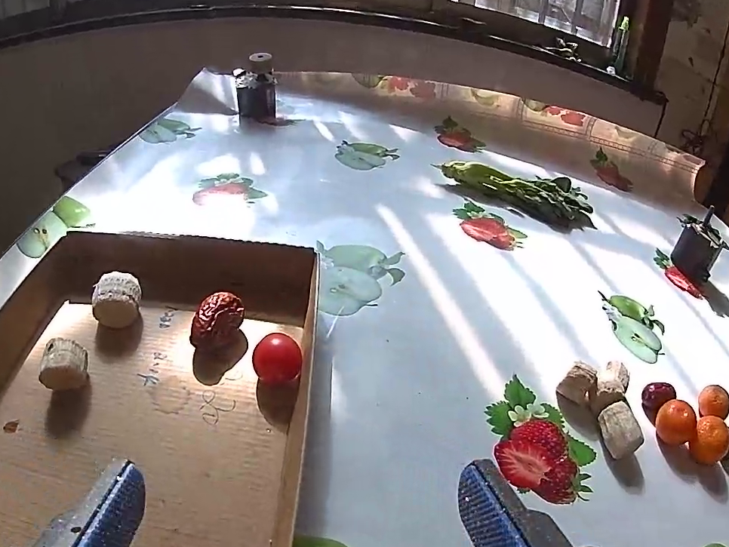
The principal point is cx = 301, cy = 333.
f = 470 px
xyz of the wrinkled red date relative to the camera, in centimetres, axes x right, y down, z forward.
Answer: (-5.3, -1.2, 28.7)
